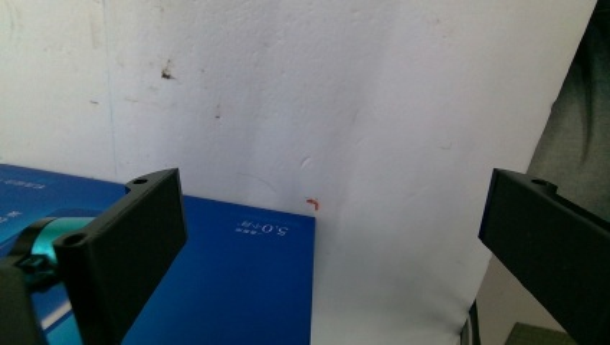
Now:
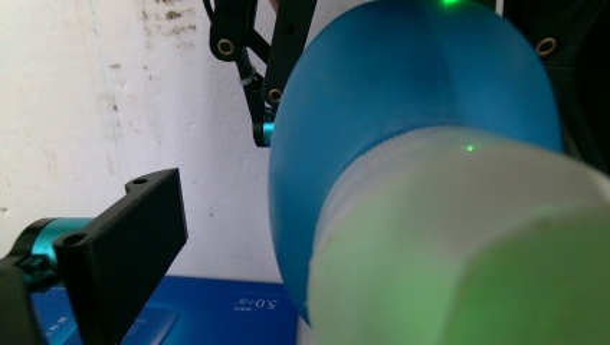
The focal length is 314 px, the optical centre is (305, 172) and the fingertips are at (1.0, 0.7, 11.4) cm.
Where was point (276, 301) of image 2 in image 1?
[287, 228]
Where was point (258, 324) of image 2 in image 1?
[265, 248]
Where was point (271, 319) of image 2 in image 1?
[281, 245]
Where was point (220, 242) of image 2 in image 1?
[224, 153]
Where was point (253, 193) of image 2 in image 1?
[274, 93]
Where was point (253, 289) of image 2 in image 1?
[259, 214]
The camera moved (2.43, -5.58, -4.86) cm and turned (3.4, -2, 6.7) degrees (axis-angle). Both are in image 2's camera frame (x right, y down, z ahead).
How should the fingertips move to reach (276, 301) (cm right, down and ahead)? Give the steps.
Same point in image 1: (287, 228)
Lens distortion: small
Without the rotation = (287, 228) rotated by (-3.4, 2, -6.7) degrees = (306, 248)
Disparity in y = 248 - 301 = -53 px
Pixels from centre = 248 - 172 = 76 px
Depth = (focal length * move down - pixels from centre * move ahead) / disparity = (314 * (-5.58) - 76 * (-4.86)) / (-53) = (-1752.12 - (-369.36)) / (-53) = -1382.76 / (-53) = 26.1 cm
Right of the camera = (x - centre x) * depth / focal length = (276 - 305) * 26.1 / 314 = -2.4 cm
Down from the camera = (y - centre y) * depth / focal length = (301 - 172) * 26.1 / 314 = 10.7 cm
Offset = (right, down, depth) - fingertips = (-2.4, 10.7, 26.1) - (1.0, 0.7, 11.4) = (-3.4, 10.0, 14.7) cm
Between the fingers? no
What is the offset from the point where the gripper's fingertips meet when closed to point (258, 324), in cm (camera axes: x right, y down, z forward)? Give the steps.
Same point in image 1: (265, 248)
Lens distortion: small
Without the rotation = (265, 248) rotated by (-3.4, 2, -6.7) degrees = (286, 271)
Disparity in y = 271 - 324 = -53 px
Pixels from centre = 271 - 172 = 99 px
Depth = (focal length * move down - pixels from centre * move ahead) / disparity = (314 * (-5.58) - 99 * (-4.86)) / (-53) = (-1752.12 - (-481.14)) / (-53) = -1270.98 / (-53) = 24.0 cm
Right of the camera = (x - centre x) * depth / focal length = (258 - 305) * 24.0 / 314 = -3.6 cm
Down from the camera = (y - centre y) * depth / focal length = (324 - 172) * 24.0 / 314 = 11.6 cm
Offset = (right, down, depth) - fingertips = (-3.6, 11.6, 24.0) - (1.0, 0.7, 11.4) = (-4.6, 10.9, 12.6) cm
Between the fingers? no
